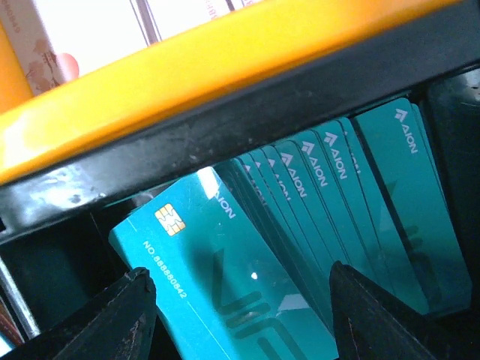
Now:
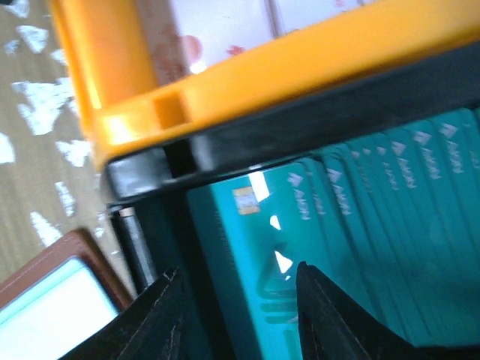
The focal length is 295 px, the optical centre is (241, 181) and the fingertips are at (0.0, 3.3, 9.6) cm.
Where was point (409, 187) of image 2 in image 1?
[300, 196]
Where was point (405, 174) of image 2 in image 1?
[295, 184]
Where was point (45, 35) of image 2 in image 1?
out of view
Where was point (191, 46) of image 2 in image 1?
[68, 65]
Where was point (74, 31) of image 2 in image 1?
out of view
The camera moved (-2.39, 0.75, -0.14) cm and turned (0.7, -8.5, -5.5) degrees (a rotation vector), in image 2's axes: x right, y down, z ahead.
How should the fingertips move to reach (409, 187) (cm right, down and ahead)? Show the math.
Same point in image 1: (300, 196)
Lens distortion: small
Corrected for the turn = (300, 196) rotated by (-0.7, 8.5, 5.5) degrees = (345, 208)
Disparity in x = 345 − 409 = -64 px
Pixels from centre = 345 − 241 = 104 px
Depth = (focal length × move right − pixels from centre × move ahead) ÷ disparity = (295 × (-2.39) − 104 × (-0.14)) ÷ (-64) = (-705.05 − (-14.56)) ÷ (-64) = -690.49 ÷ (-64) = 10.8 cm
Right of the camera = (x − centre x) × depth ÷ focal length = (409 − 241) × 10.8 ÷ 295 = 6.2 cm
Down from the camera = (y − centre y) × depth ÷ focal length = (187 − 181) × 10.8 ÷ 295 = 0.2 cm
Offset = (right, down, depth) − fingertips = (6.2, 0.2, 10.8) − (0.0, 3.3, 9.6) = (6.2, -3.1, 1.2) cm
Would the fingertips close on that exact spot? no
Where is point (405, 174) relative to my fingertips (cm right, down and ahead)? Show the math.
Same point in image 1: (295, 184)
Lens distortion: small
Corrected for the turn = (295, 184) rotated by (-0.7, 8.5, 5.5) degrees = (341, 195)
Disparity in x = 341 − 405 = -64 px
Pixels from centre = 341 − 241 = 100 px
Depth = (focal length × move right − pixels from centre × move ahead) ÷ disparity = (295 × (-2.39) − 100 × (-0.14)) ÷ (-64) = (-705.05 − (-14)) ÷ (-64) = -691.05 ÷ (-64) = 10.8 cm
Right of the camera = (x − centre x) × depth ÷ focal length = (405 − 241) × 10.8 ÷ 295 = 6.0 cm
Down from the camera = (y − centre y) × depth ÷ focal length = (174 − 181) × 10.8 ÷ 295 = -0.3 cm
Offset = (right, down, depth) − fingertips = (6.0, -0.3, 10.8) − (0.0, 3.3, 9.6) = (6.0, -3.6, 1.2) cm
Would the fingertips close on that exact spot? no
